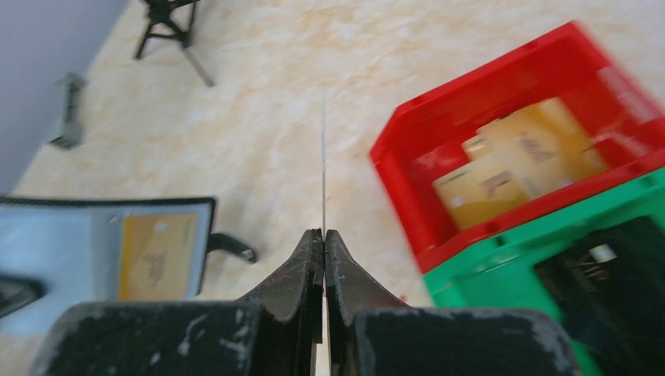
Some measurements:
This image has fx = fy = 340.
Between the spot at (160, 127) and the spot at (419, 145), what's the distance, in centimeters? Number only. 37.0
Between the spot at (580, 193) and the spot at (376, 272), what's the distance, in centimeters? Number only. 17.0
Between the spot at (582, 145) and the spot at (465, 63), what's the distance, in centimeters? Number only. 13.9
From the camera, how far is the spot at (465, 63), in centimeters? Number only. 35.1
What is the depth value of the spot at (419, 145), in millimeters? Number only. 306
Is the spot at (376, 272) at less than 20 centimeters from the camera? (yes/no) No.
